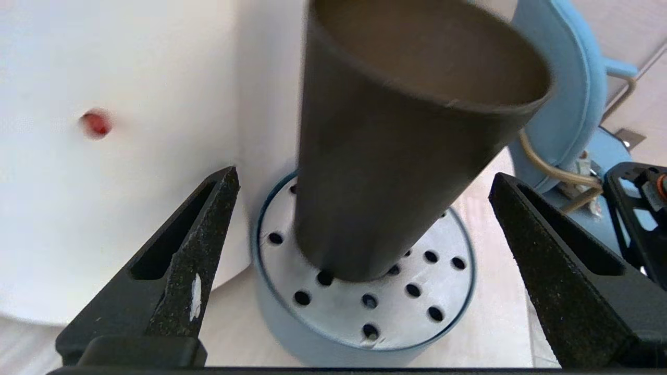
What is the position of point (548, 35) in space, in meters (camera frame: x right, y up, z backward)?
(0.415, 0.307, -0.652)

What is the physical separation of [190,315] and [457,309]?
5.04 inches

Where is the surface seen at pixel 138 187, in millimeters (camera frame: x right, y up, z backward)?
(-60, 2, -103)

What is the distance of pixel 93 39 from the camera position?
0.238 feet

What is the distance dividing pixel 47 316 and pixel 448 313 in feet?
0.58

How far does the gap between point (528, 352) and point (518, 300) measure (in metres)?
0.03

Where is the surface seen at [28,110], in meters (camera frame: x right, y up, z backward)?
(-0.069, 0.019, -0.077)

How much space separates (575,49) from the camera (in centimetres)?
58.0

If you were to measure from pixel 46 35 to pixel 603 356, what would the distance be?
0.423 feet

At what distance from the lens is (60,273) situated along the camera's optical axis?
12.2 centimetres

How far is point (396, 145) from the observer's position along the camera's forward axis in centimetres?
8.8

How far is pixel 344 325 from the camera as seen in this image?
0.15 m

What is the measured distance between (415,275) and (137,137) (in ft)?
0.45

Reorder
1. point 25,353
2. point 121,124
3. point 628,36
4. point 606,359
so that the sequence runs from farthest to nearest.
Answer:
point 628,36, point 25,353, point 121,124, point 606,359

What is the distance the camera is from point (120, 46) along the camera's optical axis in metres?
0.08

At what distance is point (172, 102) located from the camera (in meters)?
0.09

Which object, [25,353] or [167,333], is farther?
[25,353]

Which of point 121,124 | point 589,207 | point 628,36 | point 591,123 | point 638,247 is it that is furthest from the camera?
point 628,36

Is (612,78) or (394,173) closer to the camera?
(394,173)

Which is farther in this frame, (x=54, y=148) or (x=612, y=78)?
(x=612, y=78)

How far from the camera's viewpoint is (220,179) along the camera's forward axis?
0.11 m

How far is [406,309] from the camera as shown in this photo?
0.16 meters

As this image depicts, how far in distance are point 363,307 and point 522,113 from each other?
107 millimetres
